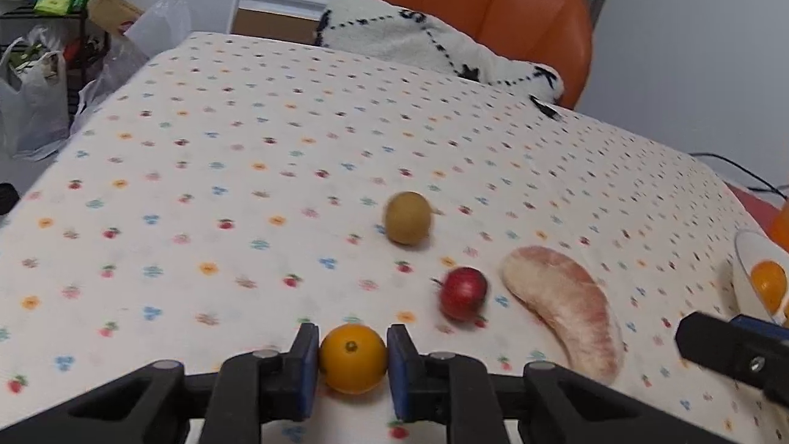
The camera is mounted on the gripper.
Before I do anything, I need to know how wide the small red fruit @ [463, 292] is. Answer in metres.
0.020 m.
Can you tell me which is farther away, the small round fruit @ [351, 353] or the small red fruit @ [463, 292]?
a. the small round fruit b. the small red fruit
b
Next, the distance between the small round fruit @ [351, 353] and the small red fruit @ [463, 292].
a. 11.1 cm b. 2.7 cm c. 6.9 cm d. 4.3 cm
c
